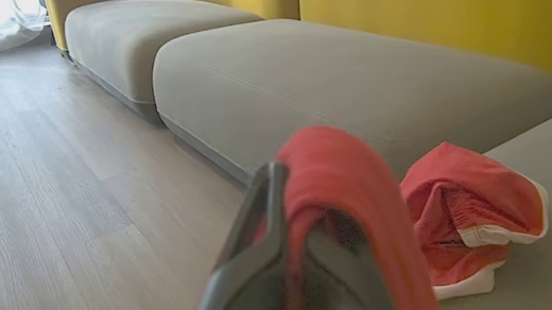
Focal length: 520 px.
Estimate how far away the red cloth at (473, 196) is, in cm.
51.6
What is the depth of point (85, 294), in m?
1.087
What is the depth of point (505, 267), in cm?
52.1
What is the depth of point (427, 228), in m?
0.516
